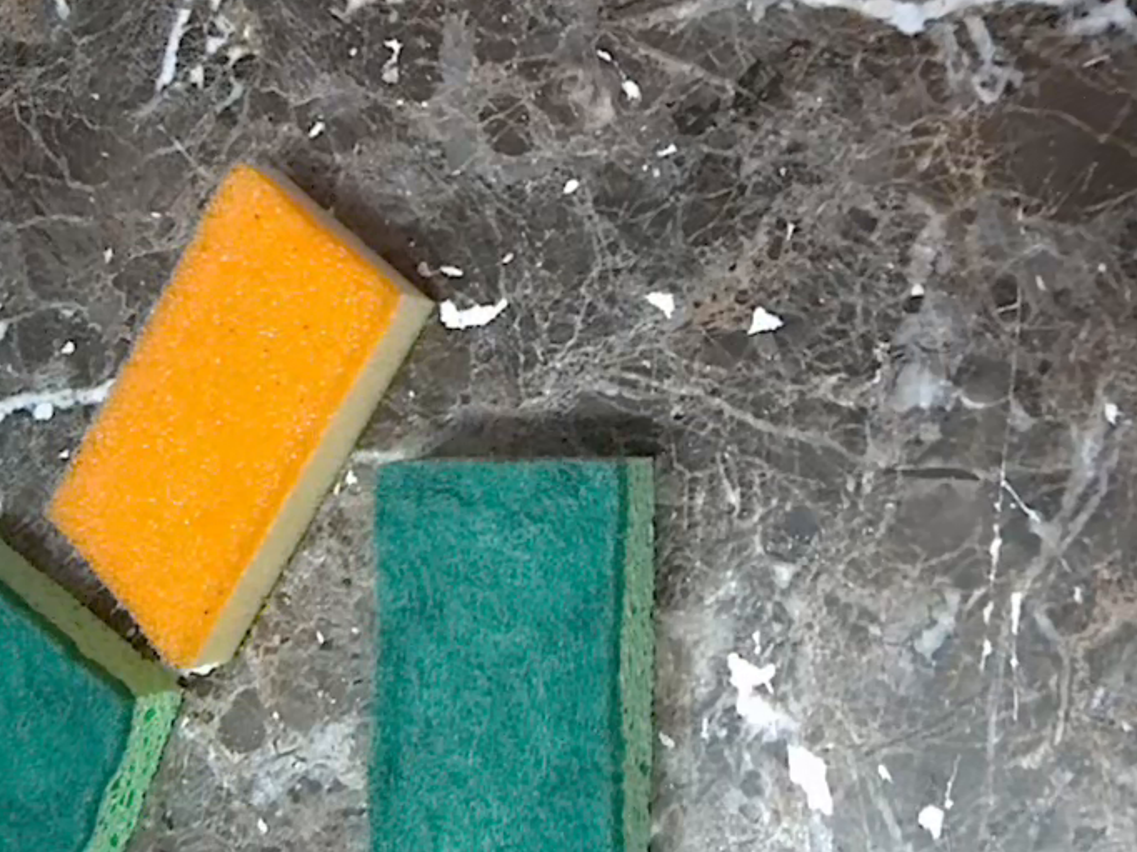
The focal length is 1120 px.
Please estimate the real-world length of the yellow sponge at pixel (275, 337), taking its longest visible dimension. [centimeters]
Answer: Best guess, 11.8 centimeters.
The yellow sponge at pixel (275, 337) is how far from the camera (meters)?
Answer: 0.310 meters, roughly.
